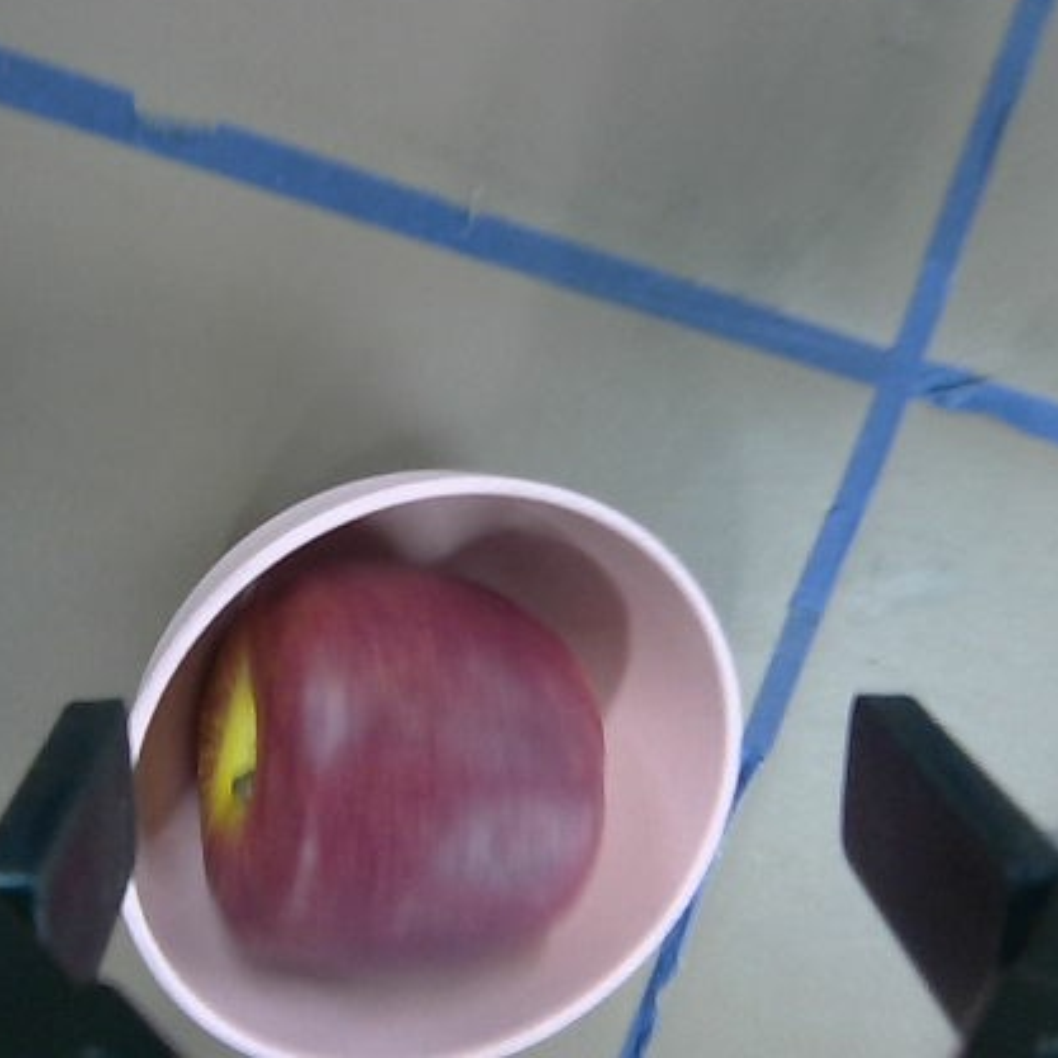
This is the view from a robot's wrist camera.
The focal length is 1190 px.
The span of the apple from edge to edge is 7.8 centimetres.
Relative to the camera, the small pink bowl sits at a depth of 24.3 centimetres.
